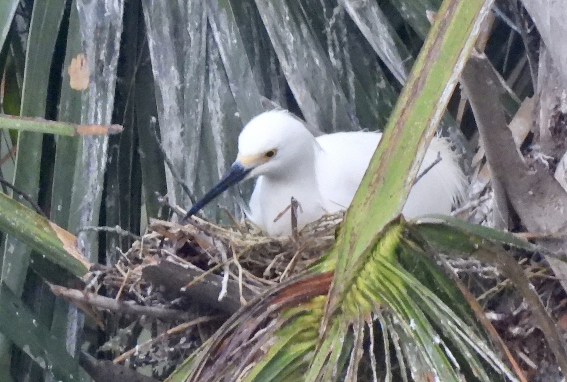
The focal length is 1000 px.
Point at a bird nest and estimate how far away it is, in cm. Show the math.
Position in the image: (190, 283)
Endpoints: (94, 322), (342, 217)
Span in pixels = √((342 − 94)² + (322 − 217)²) = 269 px
Actual span ≈ 34.4 cm
Depth = focal length × actual span / span in pixels = 1000 × 34.4 / 269 = 127.9 cm
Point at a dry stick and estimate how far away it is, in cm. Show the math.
Position in the image: (117, 304)
Endpoints: (51, 290), (186, 317)
Span in pixels = √((186 − 51)² + (317 − 290)²) = 138 px
Actual span ≈ 16.8 cm
Depth = focal length × actual span / span in pixels = 1000 × 16.8 / 138 = 121.7 cm
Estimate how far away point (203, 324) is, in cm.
125.7
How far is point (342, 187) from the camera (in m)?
1.52
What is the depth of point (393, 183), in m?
0.92
